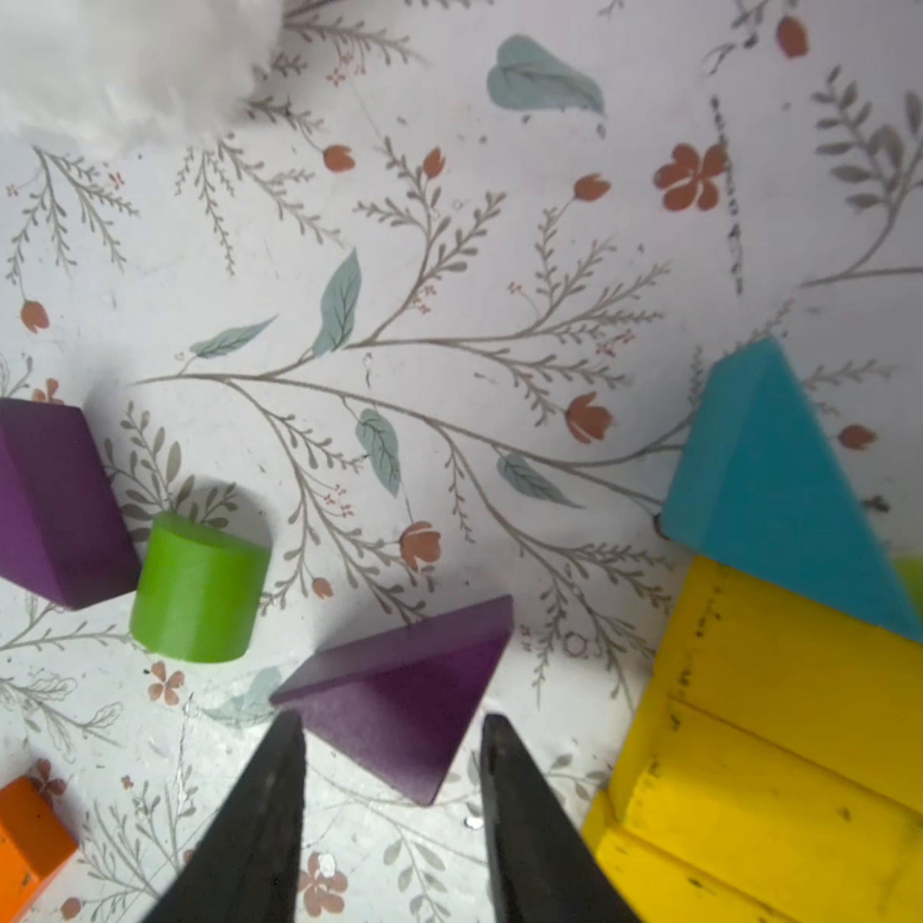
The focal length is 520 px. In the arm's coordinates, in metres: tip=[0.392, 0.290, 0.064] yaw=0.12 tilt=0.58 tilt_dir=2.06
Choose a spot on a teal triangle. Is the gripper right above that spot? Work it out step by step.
Teal triangle: pixel (768, 478)
Where the gripper would land: (434, 667)
Error right in the image ~ 0.068 m
Error up in the image ~ 0.046 m
Image right, in the arm's axes = (cos(yaw), sin(yaw)) = (cos(0.12), sin(0.12)) = (0.993, 0.120)
Image up, in the arm's axes = (-sin(yaw), cos(yaw)) = (-0.120, 0.993)
Move = error right * image right + error up * image up = 0.068 * (0.993, 0.120) + 0.046 * (-0.120, 0.993) = (0.062, 0.054) m
New position = tip + move = (0.392, 0.290) + (0.062, 0.054) = (0.454, 0.344) m
Length of the move = sqrt(0.062**2 + 0.054**2) = 0.082 m
Lined up (within 0.02 m)? 0.082 >= 0.02, so no
